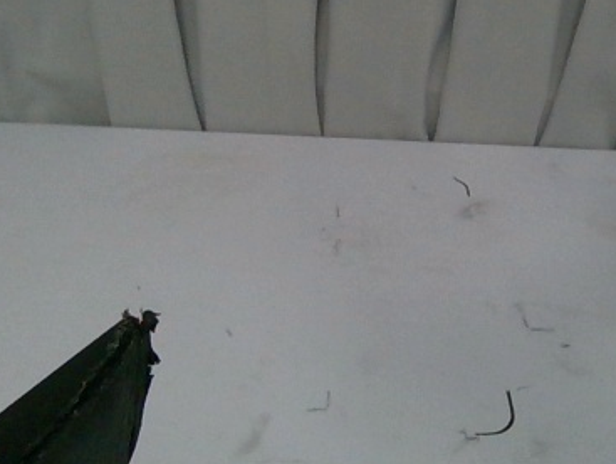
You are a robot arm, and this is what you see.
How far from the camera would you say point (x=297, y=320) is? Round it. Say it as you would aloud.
forty-eight centimetres
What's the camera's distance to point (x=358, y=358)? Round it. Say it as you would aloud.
forty-five centimetres
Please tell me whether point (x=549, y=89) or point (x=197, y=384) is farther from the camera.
point (x=549, y=89)
